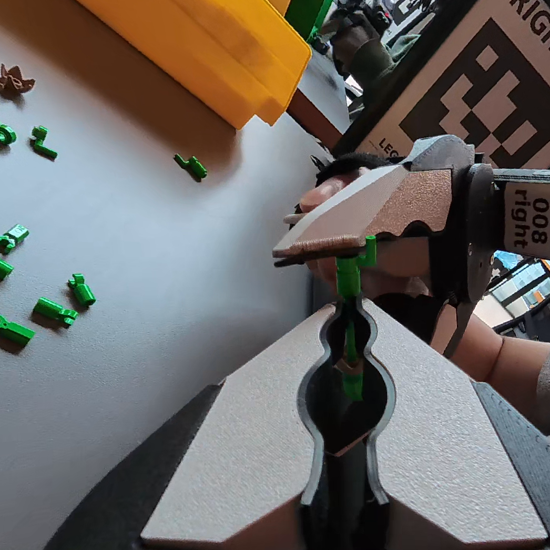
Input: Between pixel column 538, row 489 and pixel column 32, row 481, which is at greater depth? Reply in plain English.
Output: Pixel column 32, row 481 is the more distant one.
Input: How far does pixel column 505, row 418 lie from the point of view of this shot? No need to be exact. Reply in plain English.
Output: Its depth is about 3 inches.
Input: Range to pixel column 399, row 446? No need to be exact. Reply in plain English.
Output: Roughly 3 inches from the viewpoint.
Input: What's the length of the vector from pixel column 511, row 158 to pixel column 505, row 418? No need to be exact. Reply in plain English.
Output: Close to 21 inches.
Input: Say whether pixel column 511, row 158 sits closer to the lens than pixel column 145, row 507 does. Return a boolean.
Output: false
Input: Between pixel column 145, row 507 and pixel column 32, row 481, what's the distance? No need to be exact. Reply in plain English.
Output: ~4 inches
